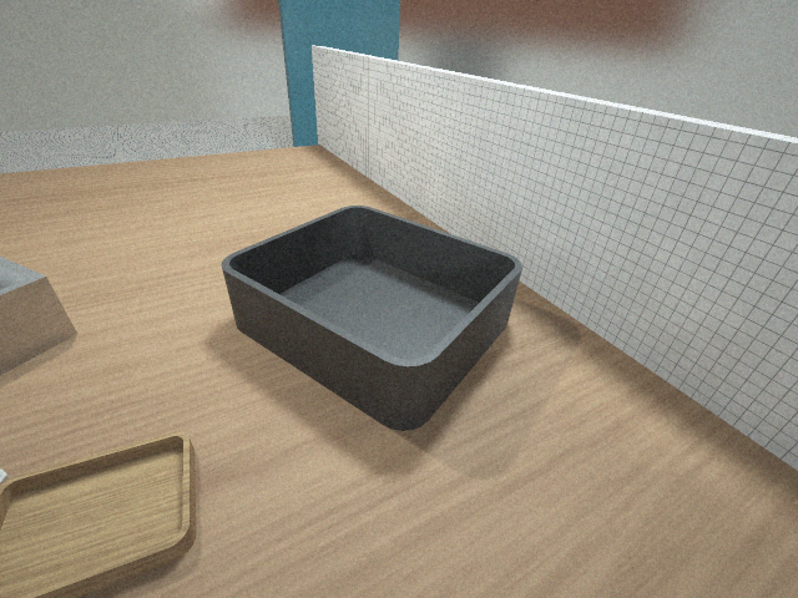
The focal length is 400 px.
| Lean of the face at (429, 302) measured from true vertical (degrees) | 90° |
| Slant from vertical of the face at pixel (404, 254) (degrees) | 0° |
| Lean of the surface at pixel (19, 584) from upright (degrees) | 90° |
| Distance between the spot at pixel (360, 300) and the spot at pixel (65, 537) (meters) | 0.282m |
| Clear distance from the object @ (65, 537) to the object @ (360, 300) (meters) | 0.097m |
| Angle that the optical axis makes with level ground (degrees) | 35° |
